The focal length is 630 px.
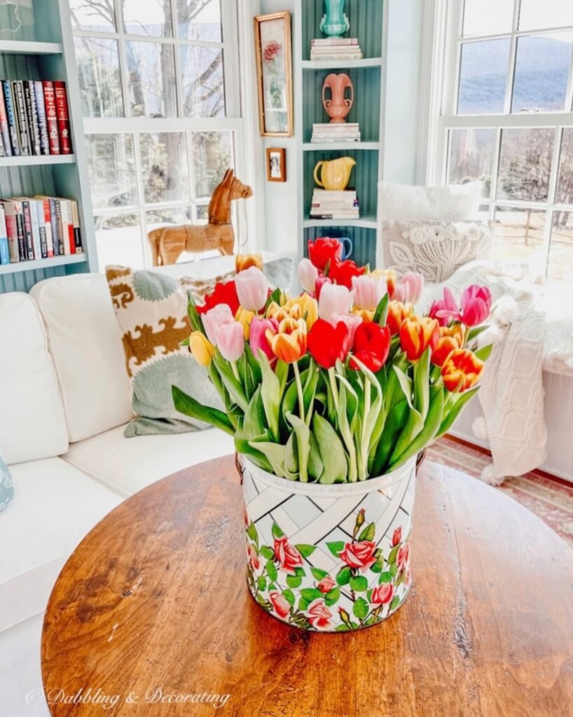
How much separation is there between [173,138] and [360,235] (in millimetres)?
1050

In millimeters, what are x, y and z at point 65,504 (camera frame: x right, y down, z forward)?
(-521, 345, 1490)

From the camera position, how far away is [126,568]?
1010 mm

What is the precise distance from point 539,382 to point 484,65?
4.94ft

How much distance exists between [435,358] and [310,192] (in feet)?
8.54

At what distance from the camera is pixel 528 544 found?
1.05 m

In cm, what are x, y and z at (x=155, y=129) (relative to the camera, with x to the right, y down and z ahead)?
(-57, -100, 274)

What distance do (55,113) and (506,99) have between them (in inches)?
73.2

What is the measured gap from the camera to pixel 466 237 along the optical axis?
2.64 meters

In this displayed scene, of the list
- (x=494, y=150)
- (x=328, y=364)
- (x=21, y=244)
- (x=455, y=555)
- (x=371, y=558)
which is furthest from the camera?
(x=494, y=150)

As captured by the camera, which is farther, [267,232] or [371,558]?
[267,232]

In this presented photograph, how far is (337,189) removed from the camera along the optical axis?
311 cm

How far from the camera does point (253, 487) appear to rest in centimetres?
84

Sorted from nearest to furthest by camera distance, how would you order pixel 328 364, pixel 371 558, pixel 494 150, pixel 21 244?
pixel 328 364 < pixel 371 558 < pixel 21 244 < pixel 494 150

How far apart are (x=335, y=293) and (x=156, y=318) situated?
1.11 meters

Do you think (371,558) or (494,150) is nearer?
(371,558)

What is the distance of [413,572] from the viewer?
981 millimetres

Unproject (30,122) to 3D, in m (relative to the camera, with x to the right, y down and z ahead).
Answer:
(-0.92, -0.85, 2.26)

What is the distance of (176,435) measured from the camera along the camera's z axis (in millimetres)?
1785

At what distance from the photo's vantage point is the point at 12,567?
130cm

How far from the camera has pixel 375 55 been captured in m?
2.96

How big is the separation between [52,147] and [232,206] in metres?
1.02

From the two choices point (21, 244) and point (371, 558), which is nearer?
point (371, 558)
